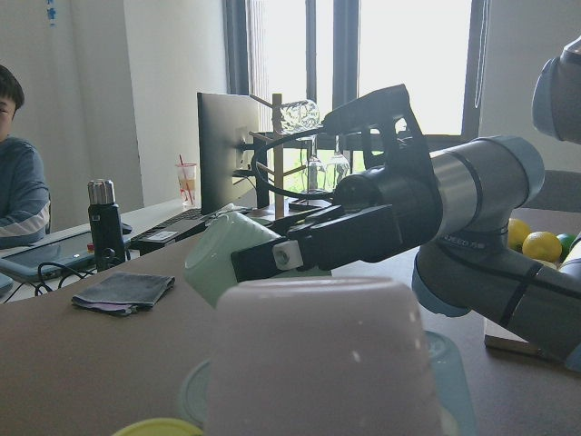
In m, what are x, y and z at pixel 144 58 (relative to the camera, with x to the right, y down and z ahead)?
(-0.858, -0.950, 2.477)

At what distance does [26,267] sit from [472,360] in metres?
1.045

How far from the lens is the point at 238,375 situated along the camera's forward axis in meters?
0.111

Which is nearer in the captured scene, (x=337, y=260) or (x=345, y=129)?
(x=337, y=260)

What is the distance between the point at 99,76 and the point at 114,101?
16.0 cm

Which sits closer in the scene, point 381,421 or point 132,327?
point 381,421

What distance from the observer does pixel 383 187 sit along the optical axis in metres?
0.316

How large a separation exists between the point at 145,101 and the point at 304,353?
8.752 feet

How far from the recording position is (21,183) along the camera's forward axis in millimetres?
1449

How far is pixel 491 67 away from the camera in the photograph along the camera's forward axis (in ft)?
7.129

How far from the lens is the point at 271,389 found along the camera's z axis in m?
0.107

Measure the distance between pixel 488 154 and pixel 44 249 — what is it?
1232 millimetres

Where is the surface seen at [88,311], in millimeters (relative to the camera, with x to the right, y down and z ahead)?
(-319, 143, 664)

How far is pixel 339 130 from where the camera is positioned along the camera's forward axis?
349 mm

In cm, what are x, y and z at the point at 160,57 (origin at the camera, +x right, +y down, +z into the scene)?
(-80.3, -100.0, 259.3)

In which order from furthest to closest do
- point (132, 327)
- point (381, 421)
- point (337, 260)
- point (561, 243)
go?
point (561, 243) > point (132, 327) > point (337, 260) > point (381, 421)

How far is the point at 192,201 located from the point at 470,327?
144.8 cm

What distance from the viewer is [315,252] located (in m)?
0.266

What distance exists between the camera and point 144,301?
0.680 meters

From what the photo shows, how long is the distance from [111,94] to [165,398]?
2.372 meters

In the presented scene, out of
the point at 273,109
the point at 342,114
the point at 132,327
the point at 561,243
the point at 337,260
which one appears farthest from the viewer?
the point at 273,109

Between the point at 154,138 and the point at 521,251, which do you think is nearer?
the point at 521,251

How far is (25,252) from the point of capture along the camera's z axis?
118.3cm
